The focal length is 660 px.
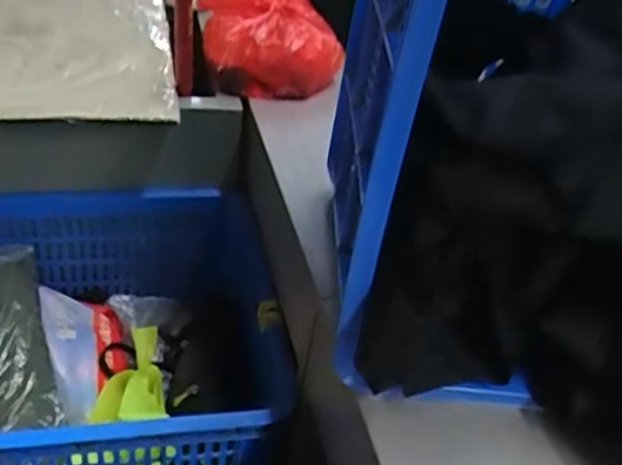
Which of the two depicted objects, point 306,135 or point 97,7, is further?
point 97,7

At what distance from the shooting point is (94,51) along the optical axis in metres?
0.952

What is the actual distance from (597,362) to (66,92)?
67.5 cm

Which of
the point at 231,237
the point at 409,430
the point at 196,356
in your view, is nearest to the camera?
the point at 409,430

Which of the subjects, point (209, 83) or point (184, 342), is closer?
point (209, 83)

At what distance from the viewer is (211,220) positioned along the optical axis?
94.4 centimetres

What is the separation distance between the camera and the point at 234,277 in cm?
96.5

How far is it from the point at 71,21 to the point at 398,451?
2.722ft

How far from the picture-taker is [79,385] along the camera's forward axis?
0.873 meters

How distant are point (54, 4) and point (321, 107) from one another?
1.597ft

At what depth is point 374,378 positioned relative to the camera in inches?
20.70

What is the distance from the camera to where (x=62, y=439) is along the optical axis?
62.5cm

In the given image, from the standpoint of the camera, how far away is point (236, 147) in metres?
0.859

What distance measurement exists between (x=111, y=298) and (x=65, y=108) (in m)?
0.319

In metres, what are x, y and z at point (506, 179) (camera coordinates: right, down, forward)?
(0.126, -0.035, 0.430)

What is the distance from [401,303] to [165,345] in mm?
605

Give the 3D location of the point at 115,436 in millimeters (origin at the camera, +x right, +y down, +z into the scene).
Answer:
(-191, 199, 642)

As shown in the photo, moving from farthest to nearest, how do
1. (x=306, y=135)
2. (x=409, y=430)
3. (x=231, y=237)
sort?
(x=231, y=237) > (x=306, y=135) > (x=409, y=430)

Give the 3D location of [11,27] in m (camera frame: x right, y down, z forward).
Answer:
(-0.442, -0.302, 0.953)

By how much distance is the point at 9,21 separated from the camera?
3.165 ft

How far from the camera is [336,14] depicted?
0.986 meters

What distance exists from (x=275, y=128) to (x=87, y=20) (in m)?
0.384

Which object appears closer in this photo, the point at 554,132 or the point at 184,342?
the point at 554,132
